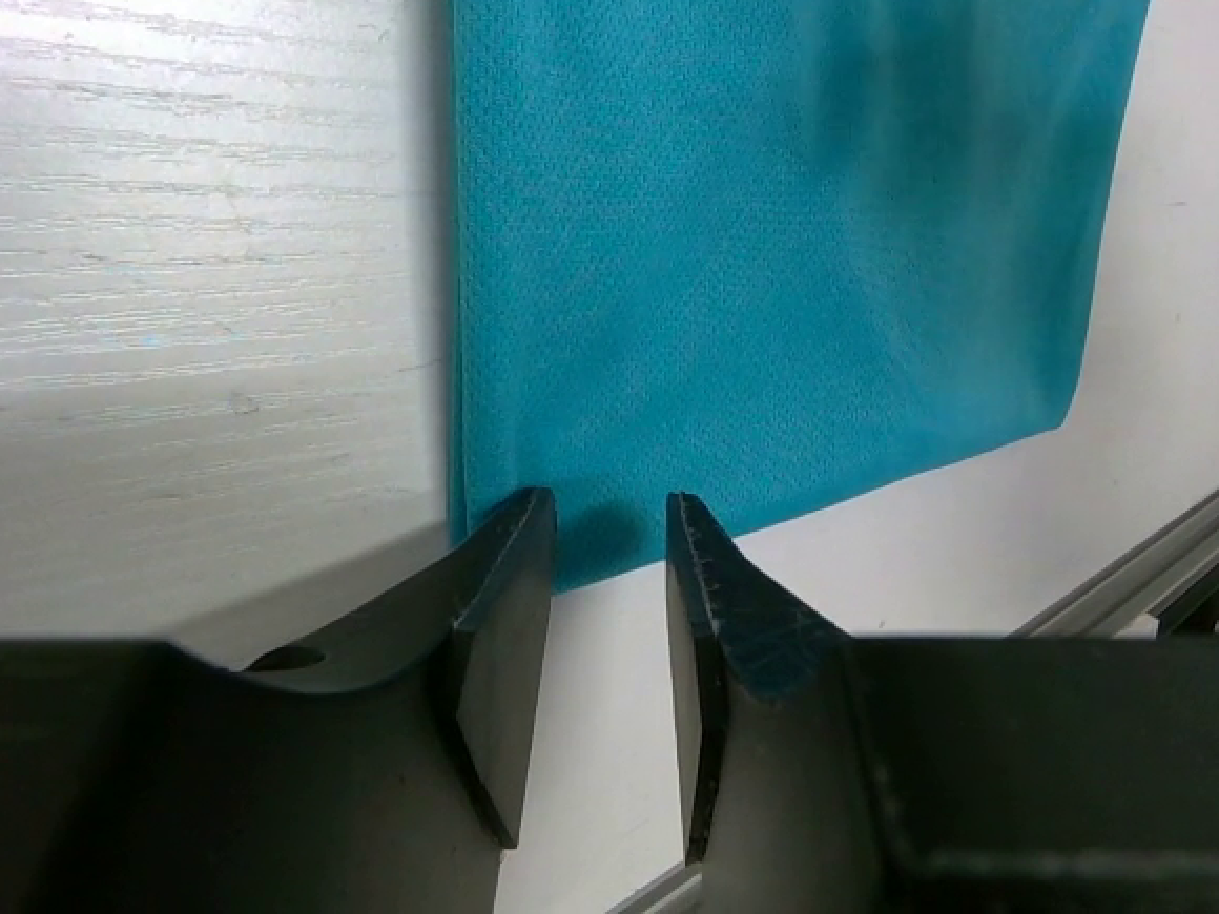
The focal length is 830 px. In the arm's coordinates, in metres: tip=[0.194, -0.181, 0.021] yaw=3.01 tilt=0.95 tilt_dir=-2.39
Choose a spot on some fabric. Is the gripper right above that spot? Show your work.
Fabric: pixel (789, 148)
Going straight down, the gripper lands at: (569, 497)
Gap right in the picture: about 0.056 m
Gap up in the picture: about 0.067 m
Picture right, in the arm's axes = (cos(yaw), sin(yaw)) = (cos(3.01), sin(3.01)) = (-0.991, 0.131)
Picture up, in the arm's axes = (-sin(yaw), cos(yaw)) = (-0.131, -0.991)
Move = gap right * picture right + gap up * picture up = 0.056 * (-0.991, 0.131) + 0.067 * (-0.131, -0.991) = (-0.064, -0.059) m
Goal = tip + move = (0.194, -0.181) + (-0.064, -0.059) = (0.130, -0.240) m
Distance to move = sqrt((-0.064)^2 + (-0.059)^2) = 0.087 m
Lined up (within 0.02 m)? 0.087 >= 0.02, so no
